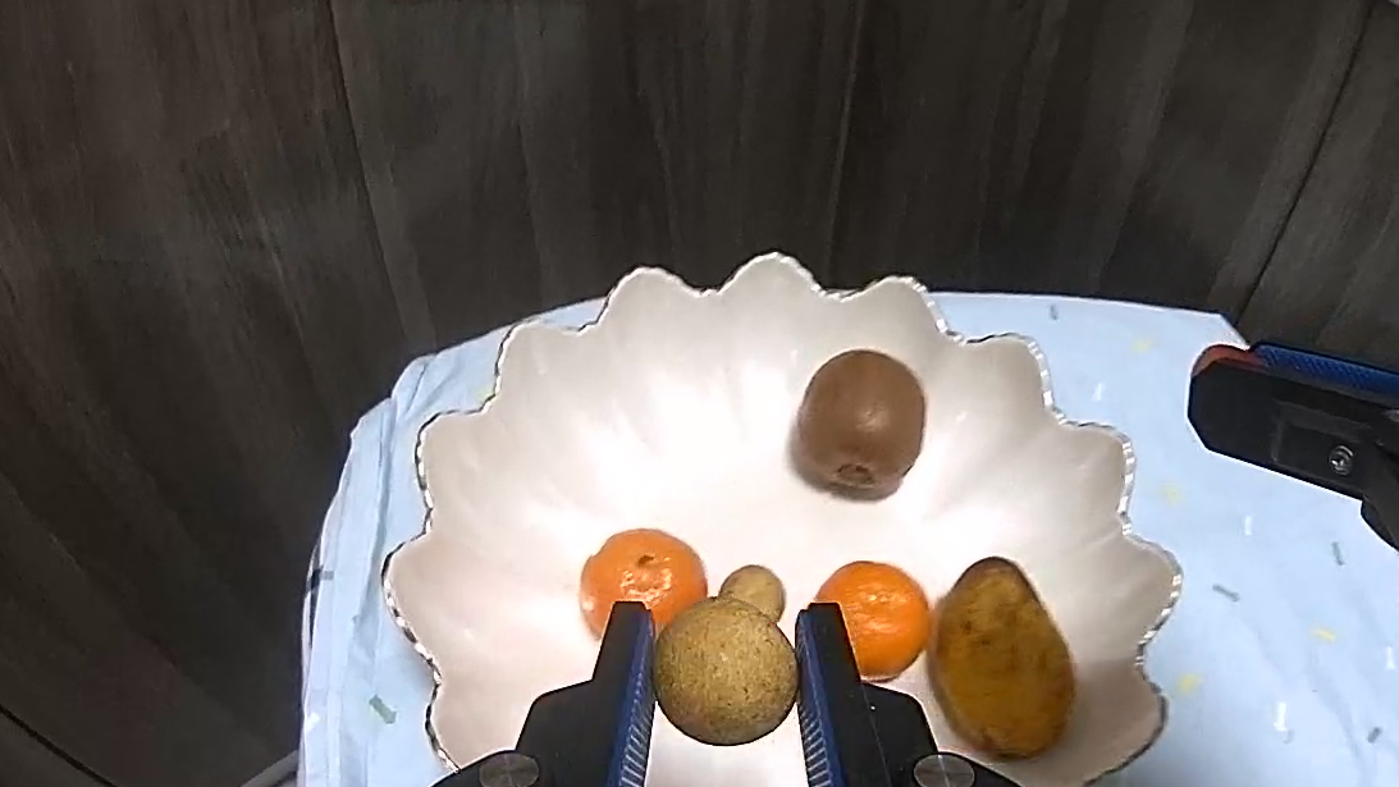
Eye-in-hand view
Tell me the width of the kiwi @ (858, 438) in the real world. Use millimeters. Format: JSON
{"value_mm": 54}
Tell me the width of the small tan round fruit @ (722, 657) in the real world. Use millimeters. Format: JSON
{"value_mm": 22}
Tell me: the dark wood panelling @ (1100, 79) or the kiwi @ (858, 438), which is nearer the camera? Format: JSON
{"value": "kiwi"}
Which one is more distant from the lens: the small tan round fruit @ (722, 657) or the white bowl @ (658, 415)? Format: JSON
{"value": "white bowl"}
